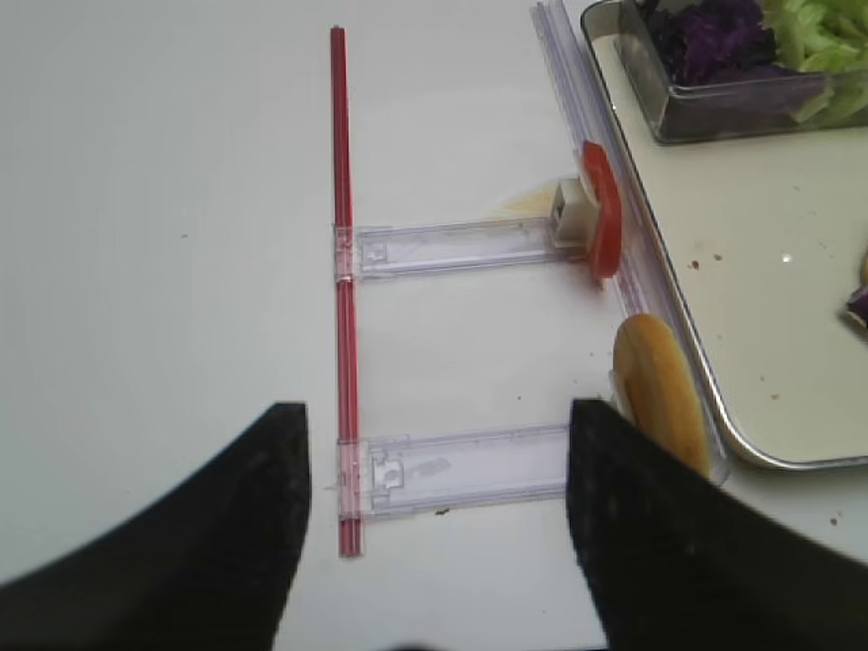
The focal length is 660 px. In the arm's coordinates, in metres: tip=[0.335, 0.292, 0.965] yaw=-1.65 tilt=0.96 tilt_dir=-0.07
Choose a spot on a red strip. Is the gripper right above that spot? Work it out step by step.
Red strip: pixel (347, 356)
Spot straight below the gripper: (441, 617)
Offset right in the image ≈ -0.051 m
Offset up in the image ≈ 0.133 m
Image right, in the arm's axes = (cos(yaw), sin(yaw)) = (cos(-1.65), sin(-1.65)) = (-0.079, -0.997)
Image up, in the arm's axes = (-sin(yaw), cos(yaw)) = (0.997, -0.079)
Move = offset right * image right + offset up * image up = -0.051 * (-0.079, -0.997) + 0.133 * (0.997, -0.079) = (0.137, 0.040) m
New position = tip + move = (0.335, 0.292) + (0.137, 0.040) = (0.472, 0.332) m
Distance to move = sqrt(0.137^2 + 0.040^2) = 0.143 m
Lined up (within 0.02 m)? 0.143 >= 0.02, so no
